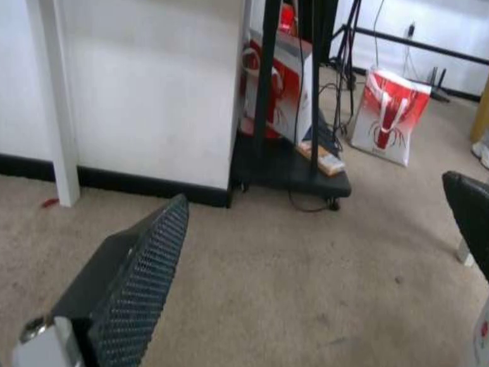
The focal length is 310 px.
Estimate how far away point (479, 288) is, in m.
0.931
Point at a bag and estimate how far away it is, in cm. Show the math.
Position in the image: (394, 102)
Edge pixels: (359, 106), (415, 124)
Size in the image = √((415 − 359)² + (124 − 106)²) = 59 px
Physical size ≈ 26.0 cm
Distance from the camera = focal length × physical size ÷ size in the image = 310 × 26.0 ÷ 59 = 136.6 cm
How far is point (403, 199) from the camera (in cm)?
124.7
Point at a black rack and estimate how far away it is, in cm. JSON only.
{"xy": [272, 164], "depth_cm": 106.7}
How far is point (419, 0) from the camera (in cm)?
277.3
